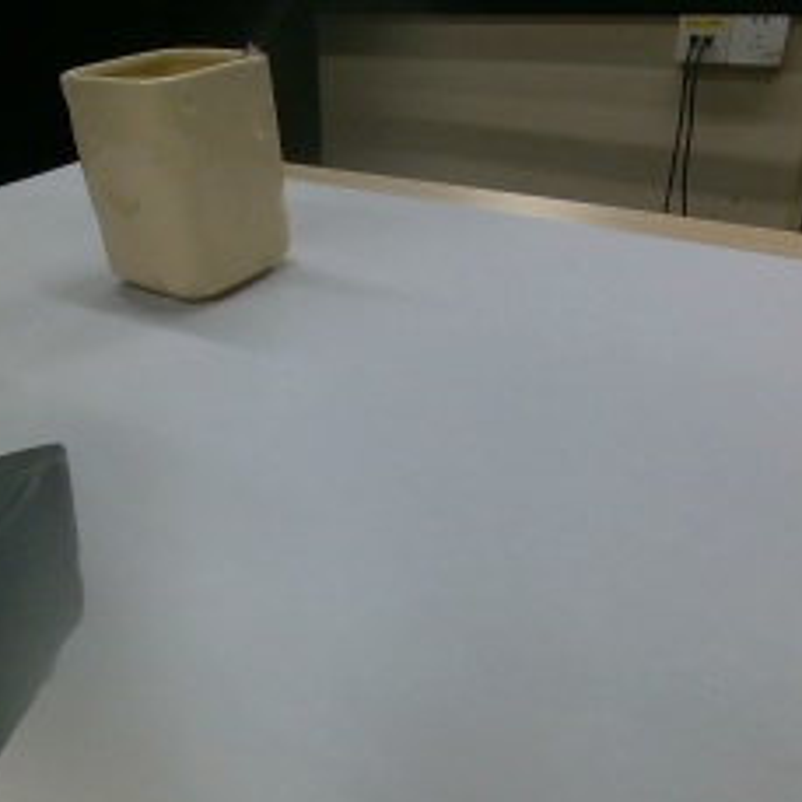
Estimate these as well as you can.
Set the gripper width for the cup: how wide is it (centimetres)? Roughly is fine. Tell me briefly.
Maybe 9 cm.
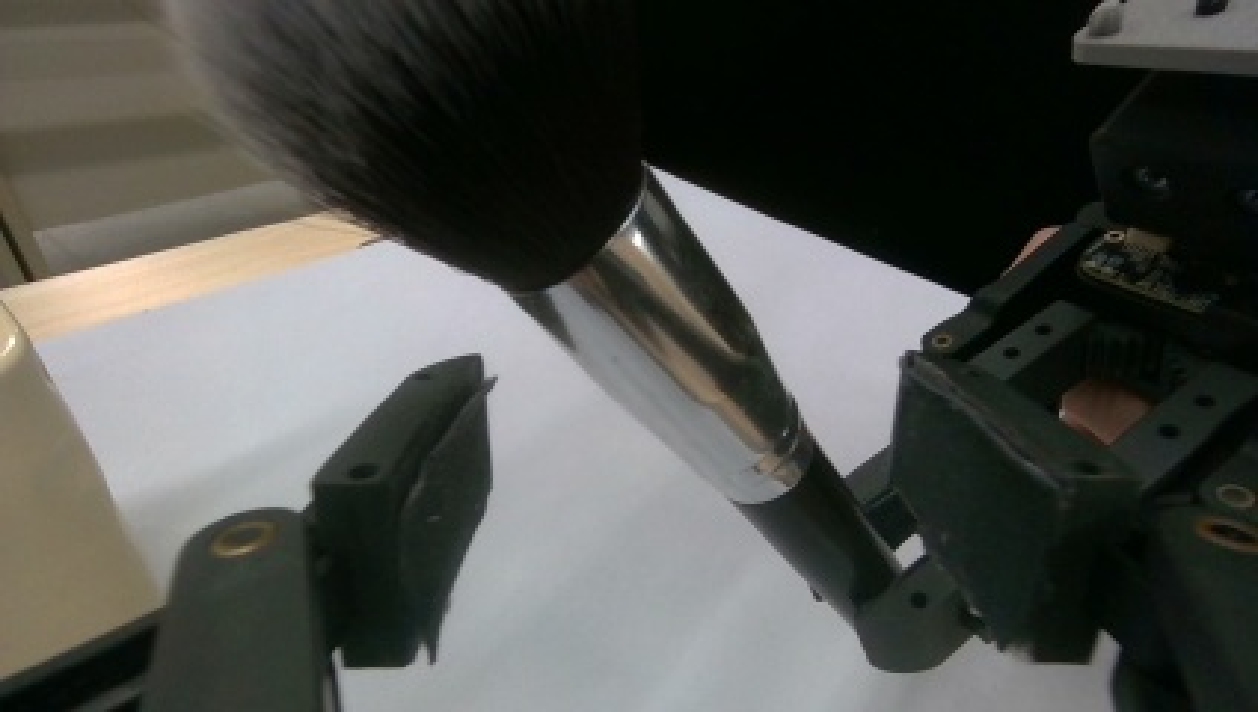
Set the gripper width for the brush ferrule: how wide is it (centimetres)? Roughly is fine. Tell me briefly.
Maybe 2 cm.
